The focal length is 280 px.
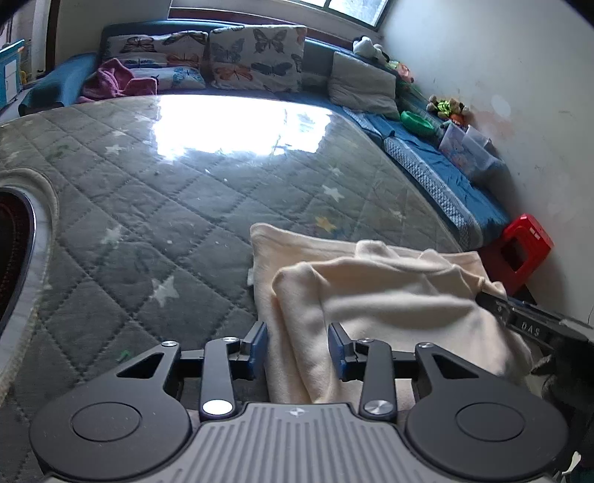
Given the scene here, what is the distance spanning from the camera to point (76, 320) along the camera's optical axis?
0.139 meters

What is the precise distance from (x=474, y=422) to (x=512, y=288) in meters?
1.800

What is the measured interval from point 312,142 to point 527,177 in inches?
73.81

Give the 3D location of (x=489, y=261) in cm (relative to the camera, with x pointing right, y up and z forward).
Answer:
(119.7, -0.1, 141.8)

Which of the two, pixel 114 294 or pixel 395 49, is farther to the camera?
pixel 395 49

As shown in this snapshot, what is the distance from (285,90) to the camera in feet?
5.065

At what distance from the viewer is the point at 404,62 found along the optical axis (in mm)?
2025

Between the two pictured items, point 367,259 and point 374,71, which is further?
point 374,71

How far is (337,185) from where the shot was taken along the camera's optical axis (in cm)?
33.6

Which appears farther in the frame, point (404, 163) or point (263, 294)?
point (404, 163)

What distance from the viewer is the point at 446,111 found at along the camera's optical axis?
1.705 metres

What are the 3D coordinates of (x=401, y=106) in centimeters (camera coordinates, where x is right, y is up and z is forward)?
(88.4, 132.4, 196.8)

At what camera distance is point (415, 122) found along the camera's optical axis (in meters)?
1.671

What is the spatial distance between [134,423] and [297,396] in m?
0.108

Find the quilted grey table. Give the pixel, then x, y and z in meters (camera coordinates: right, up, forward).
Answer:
(149,208), at (-0.134, 0.048, 0.220)

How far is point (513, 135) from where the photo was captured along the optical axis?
1354 mm

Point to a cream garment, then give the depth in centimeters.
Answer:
(390, 297), 19.9 centimeters

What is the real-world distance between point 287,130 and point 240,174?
0.529ft

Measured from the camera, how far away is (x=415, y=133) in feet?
5.684
